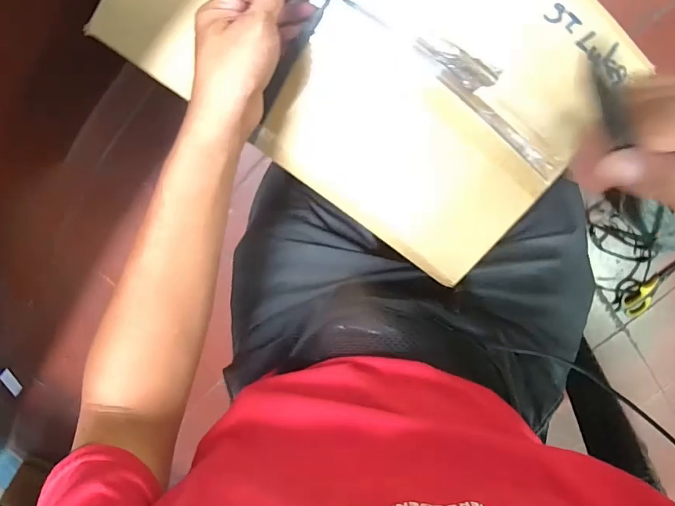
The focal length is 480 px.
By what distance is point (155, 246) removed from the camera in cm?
30.3

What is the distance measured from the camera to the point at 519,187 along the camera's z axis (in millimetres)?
404

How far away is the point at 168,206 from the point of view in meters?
0.30

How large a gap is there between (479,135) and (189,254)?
0.854ft

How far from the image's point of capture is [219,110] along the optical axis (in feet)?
0.97

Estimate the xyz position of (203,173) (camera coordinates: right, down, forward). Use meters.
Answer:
(-0.088, -0.053, 0.307)

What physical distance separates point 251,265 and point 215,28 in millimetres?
283

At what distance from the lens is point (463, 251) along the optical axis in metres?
0.43

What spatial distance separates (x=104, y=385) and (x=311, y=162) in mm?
263

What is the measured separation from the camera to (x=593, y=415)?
1.689ft

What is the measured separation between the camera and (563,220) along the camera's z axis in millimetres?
498

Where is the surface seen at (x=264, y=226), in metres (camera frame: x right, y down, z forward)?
(-0.081, -0.030, 0.528)

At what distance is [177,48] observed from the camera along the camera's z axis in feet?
1.28

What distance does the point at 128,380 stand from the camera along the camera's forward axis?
11.59 inches

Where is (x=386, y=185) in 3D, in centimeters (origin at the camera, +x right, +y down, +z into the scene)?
(4.4, -6.2, 43.4)
